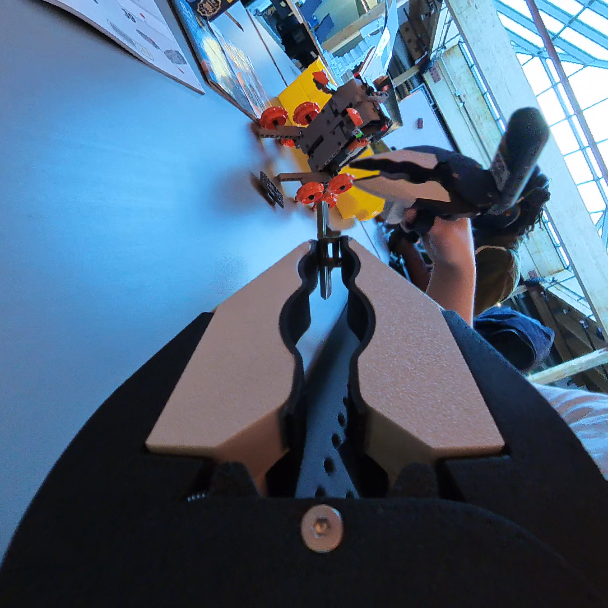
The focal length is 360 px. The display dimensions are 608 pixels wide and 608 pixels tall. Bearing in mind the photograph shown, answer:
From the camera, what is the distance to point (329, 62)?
4201 mm

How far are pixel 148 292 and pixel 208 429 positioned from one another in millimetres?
123

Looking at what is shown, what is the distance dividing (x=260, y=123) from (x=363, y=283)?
0.434 meters

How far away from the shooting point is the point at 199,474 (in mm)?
65

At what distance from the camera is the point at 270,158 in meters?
0.448

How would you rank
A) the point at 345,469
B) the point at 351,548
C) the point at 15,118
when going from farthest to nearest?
the point at 345,469, the point at 15,118, the point at 351,548

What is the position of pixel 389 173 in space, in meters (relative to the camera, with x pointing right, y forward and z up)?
(0.094, 0.376, 0.144)

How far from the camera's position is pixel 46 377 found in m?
0.126

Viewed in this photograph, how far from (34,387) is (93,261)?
0.187 feet

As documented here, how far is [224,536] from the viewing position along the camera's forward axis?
0.053 m

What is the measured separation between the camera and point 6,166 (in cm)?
14.3

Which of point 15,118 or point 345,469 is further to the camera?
point 345,469

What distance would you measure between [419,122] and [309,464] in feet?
13.903

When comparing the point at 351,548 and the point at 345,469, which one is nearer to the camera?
the point at 351,548

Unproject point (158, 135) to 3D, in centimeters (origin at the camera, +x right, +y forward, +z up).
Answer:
(-9.6, 24.5, 11.6)

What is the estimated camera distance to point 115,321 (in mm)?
157

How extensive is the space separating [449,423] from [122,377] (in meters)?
0.125

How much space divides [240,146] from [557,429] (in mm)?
379

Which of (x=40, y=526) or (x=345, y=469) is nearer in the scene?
(x=40, y=526)

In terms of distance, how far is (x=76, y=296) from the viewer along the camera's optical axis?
5.76 inches

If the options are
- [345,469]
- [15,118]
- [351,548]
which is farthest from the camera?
[345,469]

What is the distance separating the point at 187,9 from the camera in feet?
1.282

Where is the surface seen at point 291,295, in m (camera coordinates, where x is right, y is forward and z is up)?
(-0.003, 0.102, 0.003)
